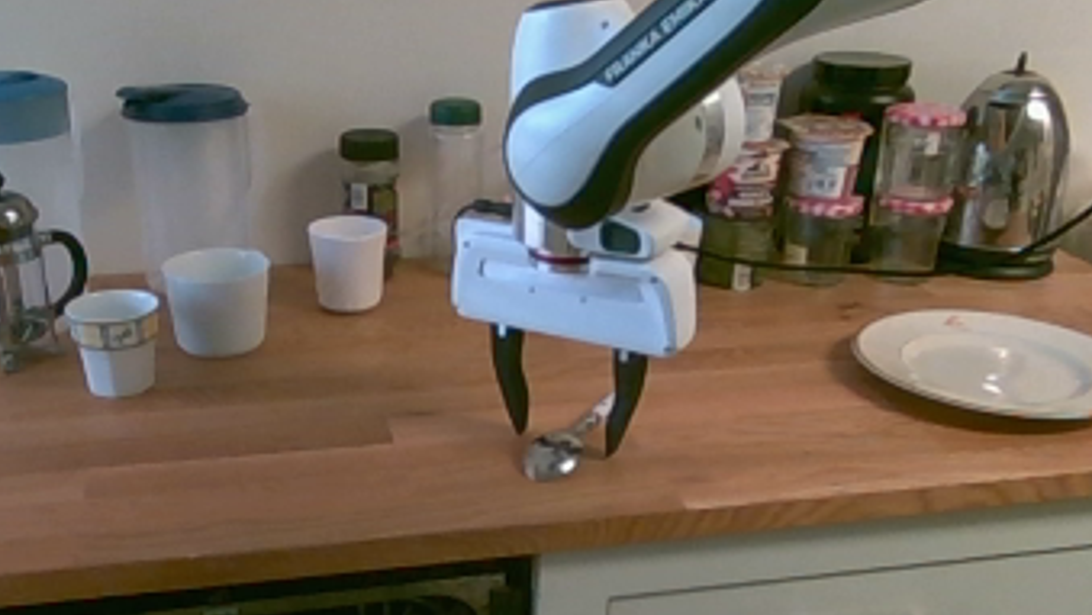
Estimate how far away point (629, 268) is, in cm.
93.2
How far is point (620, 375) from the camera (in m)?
0.991
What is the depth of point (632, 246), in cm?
91.7
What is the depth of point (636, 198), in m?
0.820
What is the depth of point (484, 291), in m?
1.027
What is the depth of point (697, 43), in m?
0.718
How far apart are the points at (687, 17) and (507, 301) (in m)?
0.338
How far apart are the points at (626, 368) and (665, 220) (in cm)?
12.0
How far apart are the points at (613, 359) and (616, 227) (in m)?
0.115
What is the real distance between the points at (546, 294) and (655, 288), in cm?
9.7
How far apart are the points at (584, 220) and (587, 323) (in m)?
0.177
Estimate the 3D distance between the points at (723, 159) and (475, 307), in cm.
25.2
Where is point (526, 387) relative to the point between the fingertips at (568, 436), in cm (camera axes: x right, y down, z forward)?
-3.4, -4.0, 0.7
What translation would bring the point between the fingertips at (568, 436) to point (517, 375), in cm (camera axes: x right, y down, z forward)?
-4.3, -5.0, -0.8
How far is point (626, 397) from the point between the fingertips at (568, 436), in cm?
7.7
